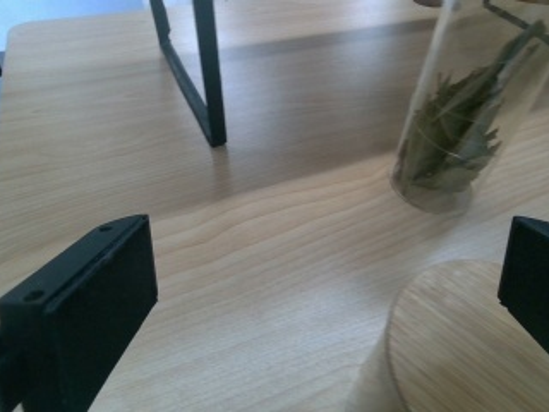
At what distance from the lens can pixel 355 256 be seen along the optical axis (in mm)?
231

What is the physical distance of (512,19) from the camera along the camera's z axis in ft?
0.53

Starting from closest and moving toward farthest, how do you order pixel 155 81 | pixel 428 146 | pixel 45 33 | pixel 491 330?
pixel 491 330 < pixel 428 146 < pixel 155 81 < pixel 45 33

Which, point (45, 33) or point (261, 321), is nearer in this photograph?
point (261, 321)

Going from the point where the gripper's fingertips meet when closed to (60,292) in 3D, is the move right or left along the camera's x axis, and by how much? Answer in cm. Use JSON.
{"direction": "left", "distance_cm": 5.1}

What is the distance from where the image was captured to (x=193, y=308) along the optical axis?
207 millimetres

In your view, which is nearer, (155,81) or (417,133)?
(417,133)

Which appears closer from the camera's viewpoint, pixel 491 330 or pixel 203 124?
pixel 491 330

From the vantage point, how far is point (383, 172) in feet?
0.93

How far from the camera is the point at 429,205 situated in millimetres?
254

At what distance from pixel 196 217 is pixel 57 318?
192 mm

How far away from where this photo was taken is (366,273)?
22.3cm

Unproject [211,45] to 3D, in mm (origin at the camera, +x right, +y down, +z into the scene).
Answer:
(-39, -102, 238)

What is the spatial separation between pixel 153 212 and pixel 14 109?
0.19 meters

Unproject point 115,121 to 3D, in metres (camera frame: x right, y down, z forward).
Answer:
(-0.133, -0.072, 0.321)

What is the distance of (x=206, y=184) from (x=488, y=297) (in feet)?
0.65

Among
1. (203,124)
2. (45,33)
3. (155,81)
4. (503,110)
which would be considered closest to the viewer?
(503,110)

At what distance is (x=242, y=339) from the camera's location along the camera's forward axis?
0.644ft

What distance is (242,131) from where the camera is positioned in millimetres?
314

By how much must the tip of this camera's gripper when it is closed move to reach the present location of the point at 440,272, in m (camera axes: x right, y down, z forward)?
(0.040, 0.015, 0.010)

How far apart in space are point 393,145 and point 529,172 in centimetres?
10.9

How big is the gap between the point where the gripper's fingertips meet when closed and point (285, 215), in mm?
140

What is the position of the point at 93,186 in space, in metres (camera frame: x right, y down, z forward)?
(-0.127, -0.014, 0.269)

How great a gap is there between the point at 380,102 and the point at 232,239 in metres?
0.21

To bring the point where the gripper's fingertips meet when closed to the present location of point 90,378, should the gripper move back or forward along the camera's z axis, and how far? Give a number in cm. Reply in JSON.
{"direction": "back", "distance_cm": 4.6}

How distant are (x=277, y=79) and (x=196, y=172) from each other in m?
0.15

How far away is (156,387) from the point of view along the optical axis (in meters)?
0.18
